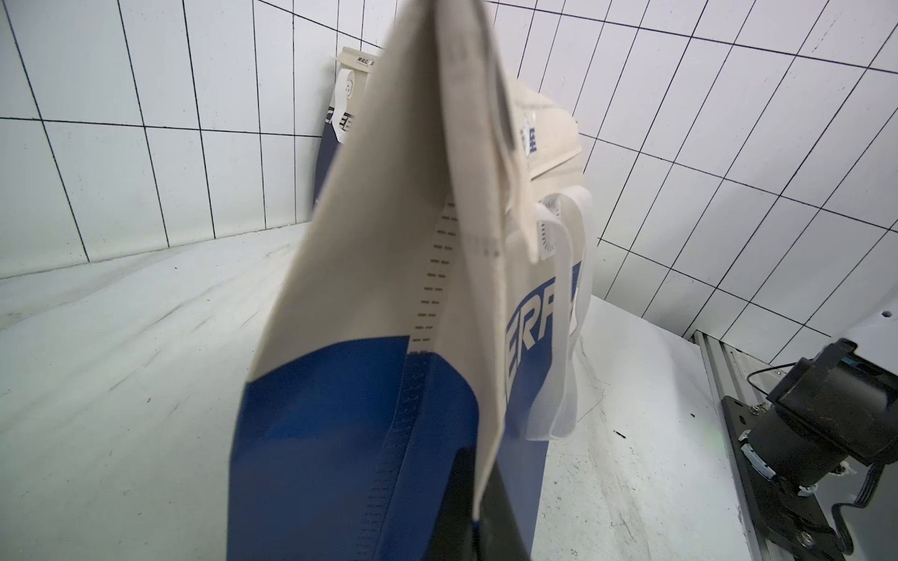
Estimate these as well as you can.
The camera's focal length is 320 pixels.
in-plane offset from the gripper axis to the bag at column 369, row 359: 0.027 metres left; 0.030 metres up
